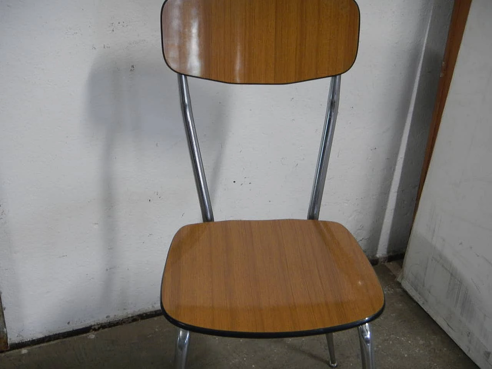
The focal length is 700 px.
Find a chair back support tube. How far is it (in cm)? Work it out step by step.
Pixel: (195, 149)
Opposite edges: (180, 74), (208, 220)
Size in the image = sqrt((208 - 180)^2 + (220 - 74)^2) = 149 px
Real size ≈ 29.1 cm
Distance from the camera = focal length * real size / size in the image = 700 * 29.1 / 149 = 136.7 cm
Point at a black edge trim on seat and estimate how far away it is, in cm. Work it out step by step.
Pixel: (266, 334)
Opposite edges: (166, 318), (378, 316)
Size in the image = sqrt((378 - 166)^2 + (318 - 316)^2) = 212 px
Real size ≈ 34.3 cm
Distance from the camera = focal length * real size / size in the image = 700 * 34.3 / 212 = 113.3 cm
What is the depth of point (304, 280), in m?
1.24
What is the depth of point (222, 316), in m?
1.15
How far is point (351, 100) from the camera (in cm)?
180.0
